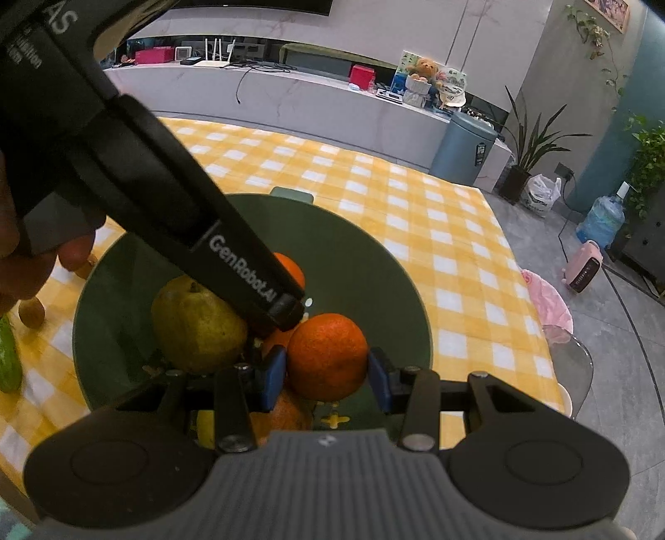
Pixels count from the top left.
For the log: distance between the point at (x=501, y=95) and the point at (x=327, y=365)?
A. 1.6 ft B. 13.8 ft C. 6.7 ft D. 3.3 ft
C
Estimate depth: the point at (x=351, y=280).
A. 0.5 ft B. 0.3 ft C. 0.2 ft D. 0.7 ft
D
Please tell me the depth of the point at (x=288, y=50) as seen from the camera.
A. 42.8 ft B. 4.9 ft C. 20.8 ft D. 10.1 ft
B
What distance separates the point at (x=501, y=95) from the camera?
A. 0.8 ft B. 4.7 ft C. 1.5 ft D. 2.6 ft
B
